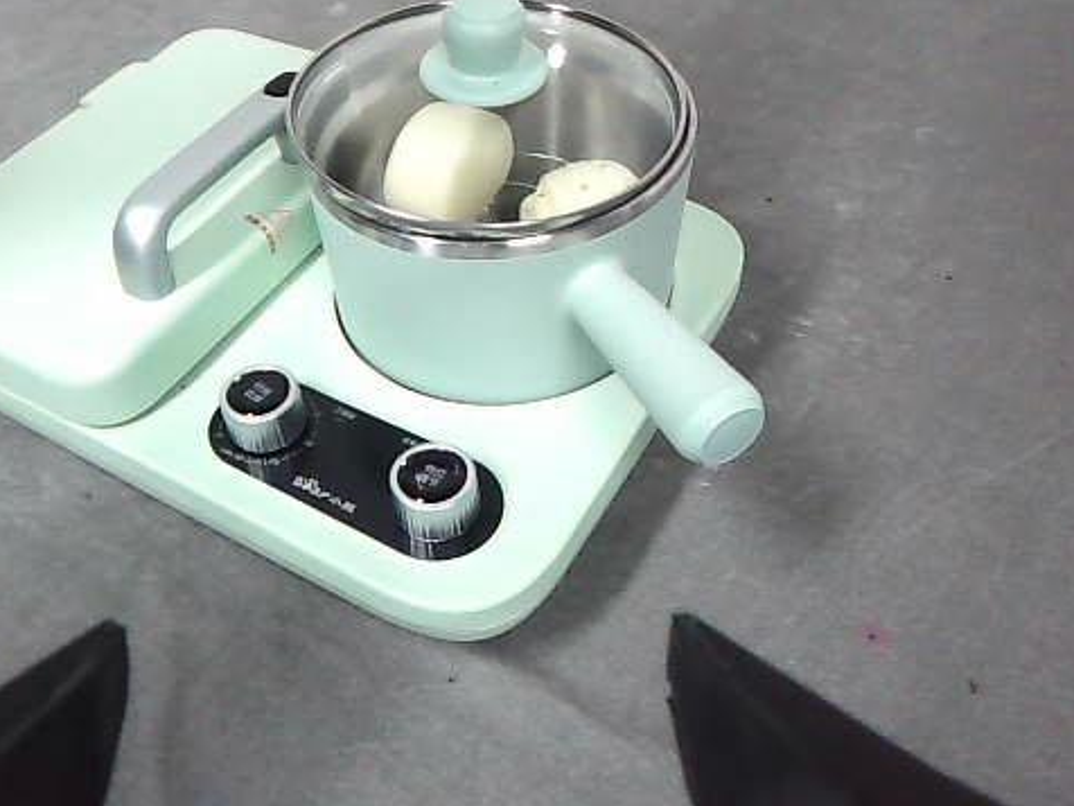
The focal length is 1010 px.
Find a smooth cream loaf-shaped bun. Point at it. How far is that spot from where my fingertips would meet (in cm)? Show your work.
Where the fingertips would meet: pixel (400, 652), depth: about 12.3 cm
Smooth cream loaf-shaped bun: pixel (452, 152), depth: about 42.8 cm
Ahead = object depth - fingertip depth = 42.8 - 12.3 = 30.5 cm
Right of the fingertips: about 2.4 cm
Down from the fingertips: about -13.7 cm
Total distance = sqrt(ahead^2 + right^2 + down^2) = sqrt(30.5^2 + 2.4^2 + (-13.7)^2) = 33.5 cm
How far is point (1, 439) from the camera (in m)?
0.52
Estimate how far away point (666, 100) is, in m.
0.41
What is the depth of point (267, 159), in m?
0.48
